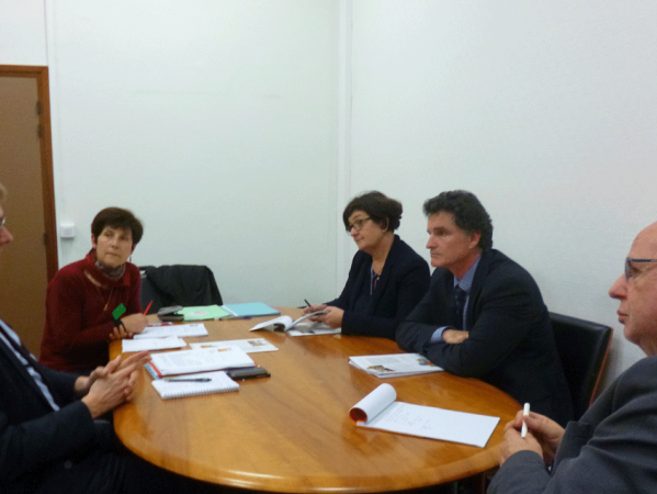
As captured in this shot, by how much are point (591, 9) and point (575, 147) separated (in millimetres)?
529

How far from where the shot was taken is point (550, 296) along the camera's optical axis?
247 centimetres

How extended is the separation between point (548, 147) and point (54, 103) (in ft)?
10.8

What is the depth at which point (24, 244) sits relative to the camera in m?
3.79

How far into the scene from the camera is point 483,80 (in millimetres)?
2898

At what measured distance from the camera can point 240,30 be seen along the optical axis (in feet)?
14.1

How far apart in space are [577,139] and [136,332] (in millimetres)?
2029

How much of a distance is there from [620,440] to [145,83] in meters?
4.03

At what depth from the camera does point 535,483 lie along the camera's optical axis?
36.7 inches

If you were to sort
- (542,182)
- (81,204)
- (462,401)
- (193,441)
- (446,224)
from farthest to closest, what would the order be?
(81,204)
(542,182)
(446,224)
(462,401)
(193,441)

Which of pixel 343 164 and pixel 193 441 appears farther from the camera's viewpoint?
pixel 343 164

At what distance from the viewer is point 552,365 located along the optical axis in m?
1.87

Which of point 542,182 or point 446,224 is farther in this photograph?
point 542,182

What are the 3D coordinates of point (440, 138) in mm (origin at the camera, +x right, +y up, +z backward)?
(654, 631, -3260)

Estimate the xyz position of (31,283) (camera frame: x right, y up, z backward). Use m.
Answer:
(-2.16, -0.27, -3.83)

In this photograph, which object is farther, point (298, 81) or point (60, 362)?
point (298, 81)

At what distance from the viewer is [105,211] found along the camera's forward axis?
8.01ft

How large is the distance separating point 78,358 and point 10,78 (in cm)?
248

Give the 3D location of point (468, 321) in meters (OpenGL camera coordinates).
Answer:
(0.52, -0.28, -2.03)

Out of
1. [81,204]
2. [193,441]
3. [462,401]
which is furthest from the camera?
[81,204]

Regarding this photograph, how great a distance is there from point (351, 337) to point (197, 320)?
86 centimetres

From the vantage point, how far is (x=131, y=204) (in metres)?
4.05

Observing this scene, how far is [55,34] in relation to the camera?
12.6 feet
